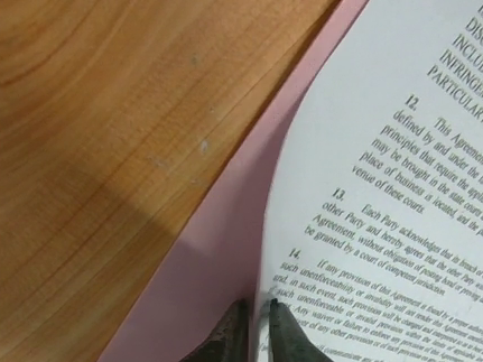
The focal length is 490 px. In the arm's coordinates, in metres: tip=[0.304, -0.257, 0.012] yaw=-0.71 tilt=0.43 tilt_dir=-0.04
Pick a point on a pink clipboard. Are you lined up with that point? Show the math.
Pink clipboard: at (207, 271)
Going straight down, the gripper lands at: (254, 307)
Error right in the image ~ -0.014 m
Error up in the image ~ 0.017 m
Image right, in the arm's axes = (cos(yaw), sin(yaw)) = (cos(-0.71), sin(-0.71)) = (0.758, -0.652)
Image up, in the arm's axes = (-sin(yaw), cos(yaw)) = (0.652, 0.758)
Move = error right * image right + error up * image up = -0.014 * (0.758, -0.652) + 0.017 * (0.652, 0.758) = (0.000, 0.022) m
Target = tip + move = (0.304, -0.257) + (0.000, 0.022) = (0.304, -0.235) m
Distance to move = sqrt(0.000**2 + 0.022**2) = 0.022 m
Lined up (within 0.02 m)? 0.022 >= 0.02, so no
